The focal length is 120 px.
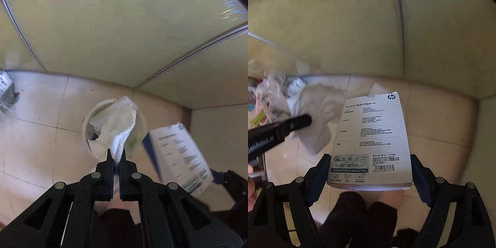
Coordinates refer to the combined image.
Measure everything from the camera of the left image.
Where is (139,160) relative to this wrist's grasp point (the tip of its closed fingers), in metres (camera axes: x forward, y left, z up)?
(0.370, -0.079, -0.129)

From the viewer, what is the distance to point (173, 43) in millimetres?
158

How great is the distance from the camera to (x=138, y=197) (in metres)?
0.065

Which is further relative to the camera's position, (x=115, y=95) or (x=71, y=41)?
(x=115, y=95)

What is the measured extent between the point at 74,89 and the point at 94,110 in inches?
7.51

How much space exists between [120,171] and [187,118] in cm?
57.9

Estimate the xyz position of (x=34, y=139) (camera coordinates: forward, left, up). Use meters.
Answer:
(0.363, 0.351, -0.064)

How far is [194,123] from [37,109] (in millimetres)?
706

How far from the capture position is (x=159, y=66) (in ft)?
0.816

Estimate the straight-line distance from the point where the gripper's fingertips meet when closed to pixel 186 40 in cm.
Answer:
20.8

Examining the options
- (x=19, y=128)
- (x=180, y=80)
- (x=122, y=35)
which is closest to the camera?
(x=122, y=35)

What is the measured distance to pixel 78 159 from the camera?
425 mm

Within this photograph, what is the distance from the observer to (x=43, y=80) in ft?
1.190

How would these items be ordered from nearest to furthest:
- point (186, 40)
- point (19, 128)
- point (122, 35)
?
point (186, 40)
point (122, 35)
point (19, 128)

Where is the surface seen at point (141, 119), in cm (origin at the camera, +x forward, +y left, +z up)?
(32.5, -4.8, 1.4)

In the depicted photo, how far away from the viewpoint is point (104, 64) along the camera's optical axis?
28.7cm

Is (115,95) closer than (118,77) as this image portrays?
No

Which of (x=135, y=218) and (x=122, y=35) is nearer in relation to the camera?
(x=122, y=35)

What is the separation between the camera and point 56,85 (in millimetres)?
383

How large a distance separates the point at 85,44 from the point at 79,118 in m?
0.280

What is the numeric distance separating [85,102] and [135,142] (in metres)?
0.235

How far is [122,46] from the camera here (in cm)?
19.9

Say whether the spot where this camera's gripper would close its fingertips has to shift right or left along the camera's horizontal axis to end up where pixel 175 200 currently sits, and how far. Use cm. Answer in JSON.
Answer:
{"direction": "right", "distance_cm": 3.8}

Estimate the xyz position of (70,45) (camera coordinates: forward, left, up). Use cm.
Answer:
(19.7, 11.5, 17.5)

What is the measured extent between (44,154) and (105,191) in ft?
1.450

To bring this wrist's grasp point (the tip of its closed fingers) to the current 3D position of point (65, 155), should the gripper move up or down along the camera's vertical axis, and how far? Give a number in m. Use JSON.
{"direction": "down", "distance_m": 0.088}

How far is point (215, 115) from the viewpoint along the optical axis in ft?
1.291
